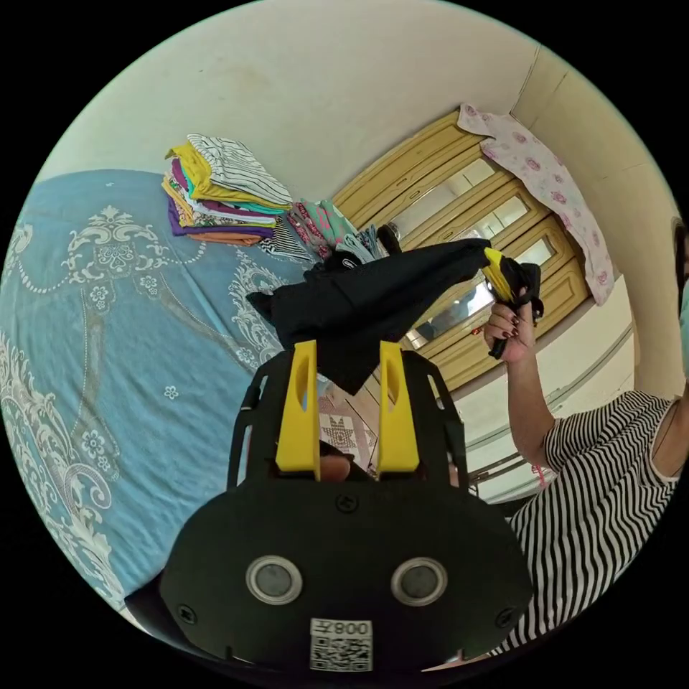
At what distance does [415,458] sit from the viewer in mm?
63

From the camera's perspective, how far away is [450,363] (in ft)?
5.495

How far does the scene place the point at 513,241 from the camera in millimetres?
1192

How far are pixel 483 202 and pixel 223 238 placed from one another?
1.862 m

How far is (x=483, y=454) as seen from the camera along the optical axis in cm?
161.9

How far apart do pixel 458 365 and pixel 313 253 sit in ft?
4.915

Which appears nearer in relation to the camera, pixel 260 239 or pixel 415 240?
pixel 260 239

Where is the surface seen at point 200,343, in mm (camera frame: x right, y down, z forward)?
(-337, -18, 392)

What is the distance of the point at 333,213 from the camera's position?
1.149m

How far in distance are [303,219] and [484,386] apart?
1.924 meters

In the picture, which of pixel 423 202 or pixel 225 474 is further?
pixel 423 202

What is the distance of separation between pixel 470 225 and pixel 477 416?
1.670 metres

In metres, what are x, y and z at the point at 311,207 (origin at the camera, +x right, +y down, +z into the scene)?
(-0.245, -0.963, 1.144)

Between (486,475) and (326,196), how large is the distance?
8.362ft

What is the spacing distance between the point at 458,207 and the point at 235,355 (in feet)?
6.072

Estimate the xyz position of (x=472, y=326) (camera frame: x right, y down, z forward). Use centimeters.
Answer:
(105.2, -21.0, 151.0)

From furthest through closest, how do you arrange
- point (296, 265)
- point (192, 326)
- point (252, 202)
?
1. point (296, 265)
2. point (252, 202)
3. point (192, 326)

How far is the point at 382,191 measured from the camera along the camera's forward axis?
1.363 metres

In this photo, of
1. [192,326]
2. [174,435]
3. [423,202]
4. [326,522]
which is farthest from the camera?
[423,202]

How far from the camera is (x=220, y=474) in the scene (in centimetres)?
27.7

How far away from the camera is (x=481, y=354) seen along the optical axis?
1549 mm

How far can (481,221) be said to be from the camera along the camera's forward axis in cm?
127.4

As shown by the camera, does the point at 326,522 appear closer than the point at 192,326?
Yes
